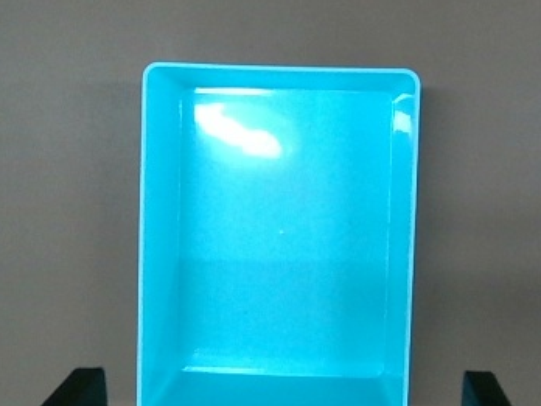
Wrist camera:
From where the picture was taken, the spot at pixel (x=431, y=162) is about 61.5 centimeters away.
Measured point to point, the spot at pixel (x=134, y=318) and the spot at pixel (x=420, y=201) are 32.4 centimeters apart.
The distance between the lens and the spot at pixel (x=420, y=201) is 61.9 centimeters.
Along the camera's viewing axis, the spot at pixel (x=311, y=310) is 63.8 centimeters out.
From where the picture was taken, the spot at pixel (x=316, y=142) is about 62.2 centimeters away.
